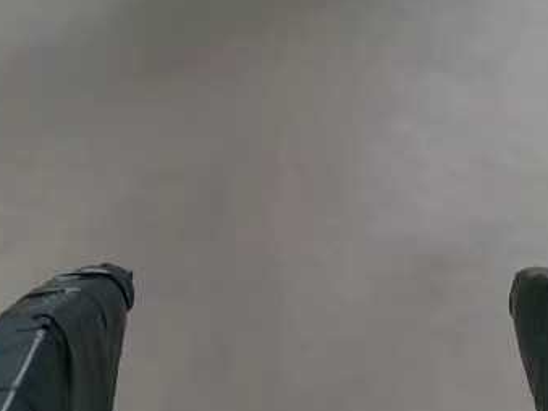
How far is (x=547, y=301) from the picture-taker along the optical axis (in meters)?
0.090

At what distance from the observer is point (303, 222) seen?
0.136 m

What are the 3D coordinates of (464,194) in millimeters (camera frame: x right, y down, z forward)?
(42, -2, 142)

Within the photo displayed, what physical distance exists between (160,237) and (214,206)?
1.4cm

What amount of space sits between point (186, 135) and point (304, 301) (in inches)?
1.89

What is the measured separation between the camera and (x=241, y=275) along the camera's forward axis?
0.422ft

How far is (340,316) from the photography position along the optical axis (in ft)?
0.411

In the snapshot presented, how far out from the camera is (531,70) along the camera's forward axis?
0.165 m

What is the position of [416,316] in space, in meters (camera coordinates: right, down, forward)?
(0.028, 0.022, 0.125)

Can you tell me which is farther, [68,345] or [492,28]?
[492,28]

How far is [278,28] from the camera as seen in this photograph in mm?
165

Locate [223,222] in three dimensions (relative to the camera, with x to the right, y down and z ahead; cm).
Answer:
(-1.0, 0.4, 13.5)

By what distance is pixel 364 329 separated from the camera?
12.4 centimetres

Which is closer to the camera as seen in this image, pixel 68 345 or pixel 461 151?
pixel 68 345

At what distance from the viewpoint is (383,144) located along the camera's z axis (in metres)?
0.148

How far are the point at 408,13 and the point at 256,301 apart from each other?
3.67 inches

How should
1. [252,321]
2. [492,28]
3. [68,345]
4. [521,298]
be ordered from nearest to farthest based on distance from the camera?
[68,345]
[521,298]
[252,321]
[492,28]

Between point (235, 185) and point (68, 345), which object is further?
point (235, 185)

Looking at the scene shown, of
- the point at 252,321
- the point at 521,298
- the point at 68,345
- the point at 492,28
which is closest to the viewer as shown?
the point at 68,345

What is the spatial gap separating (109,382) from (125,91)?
85 mm

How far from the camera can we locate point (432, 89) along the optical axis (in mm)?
159

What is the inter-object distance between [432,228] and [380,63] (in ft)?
0.159

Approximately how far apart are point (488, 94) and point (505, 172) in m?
0.024
